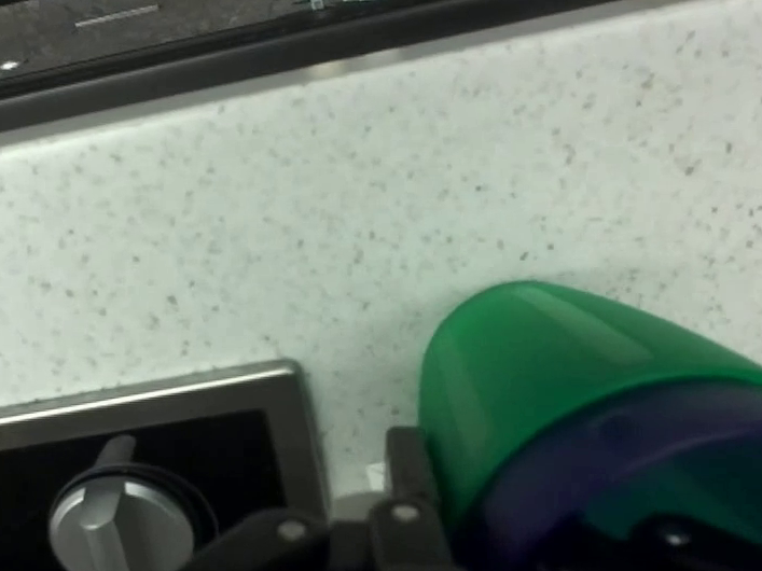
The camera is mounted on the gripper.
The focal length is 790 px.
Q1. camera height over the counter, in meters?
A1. 0.190

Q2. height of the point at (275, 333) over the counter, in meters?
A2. 0.000

